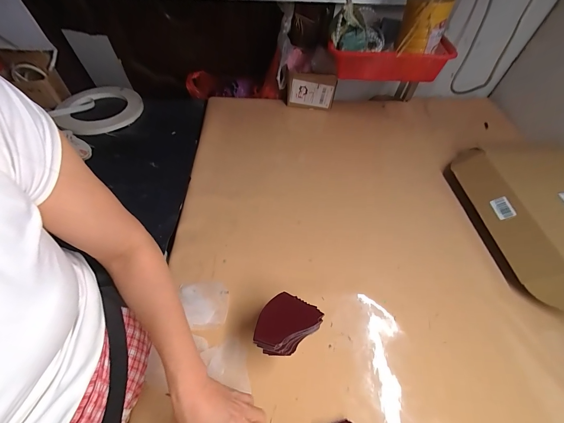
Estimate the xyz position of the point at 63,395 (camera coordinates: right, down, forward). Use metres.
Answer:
(-0.223, 0.188, 0.270)

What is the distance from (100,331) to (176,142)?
0.589 meters

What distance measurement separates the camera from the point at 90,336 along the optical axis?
11.81 inches

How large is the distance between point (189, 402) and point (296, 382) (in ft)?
0.617

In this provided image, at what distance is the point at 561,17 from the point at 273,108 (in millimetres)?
844

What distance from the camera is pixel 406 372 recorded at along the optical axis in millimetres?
455

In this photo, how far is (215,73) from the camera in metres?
1.032

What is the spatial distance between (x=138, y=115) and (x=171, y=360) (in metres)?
0.800

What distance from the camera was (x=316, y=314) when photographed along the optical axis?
426 millimetres

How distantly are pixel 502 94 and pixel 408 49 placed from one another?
0.562m

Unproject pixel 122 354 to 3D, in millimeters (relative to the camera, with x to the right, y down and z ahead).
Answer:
(-215, 193, 356)

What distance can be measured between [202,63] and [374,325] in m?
1.055

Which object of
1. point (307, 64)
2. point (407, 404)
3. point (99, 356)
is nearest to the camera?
point (99, 356)

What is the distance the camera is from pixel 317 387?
0.425 meters

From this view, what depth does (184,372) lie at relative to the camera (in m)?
0.317

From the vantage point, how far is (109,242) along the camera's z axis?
304 millimetres

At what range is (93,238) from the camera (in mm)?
287

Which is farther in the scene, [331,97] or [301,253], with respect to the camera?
[331,97]

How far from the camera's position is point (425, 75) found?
684 millimetres

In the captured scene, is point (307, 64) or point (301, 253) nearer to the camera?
point (301, 253)

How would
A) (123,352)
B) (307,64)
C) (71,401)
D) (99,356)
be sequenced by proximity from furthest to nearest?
(307,64) > (123,352) > (99,356) > (71,401)

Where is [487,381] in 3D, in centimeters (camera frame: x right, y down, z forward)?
(34.7, 28.7, 44.7)
